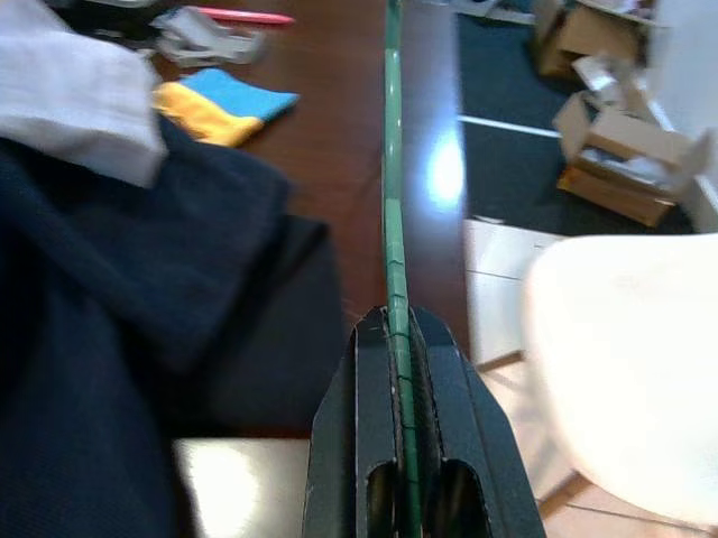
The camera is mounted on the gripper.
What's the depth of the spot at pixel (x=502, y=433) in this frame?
About 70 millimetres.
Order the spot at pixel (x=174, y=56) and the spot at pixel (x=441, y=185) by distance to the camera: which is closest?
The spot at pixel (x=441, y=185).
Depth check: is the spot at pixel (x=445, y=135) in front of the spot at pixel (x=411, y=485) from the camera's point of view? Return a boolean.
False
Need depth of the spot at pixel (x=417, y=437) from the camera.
About 74 millimetres.
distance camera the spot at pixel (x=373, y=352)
About 82 millimetres.
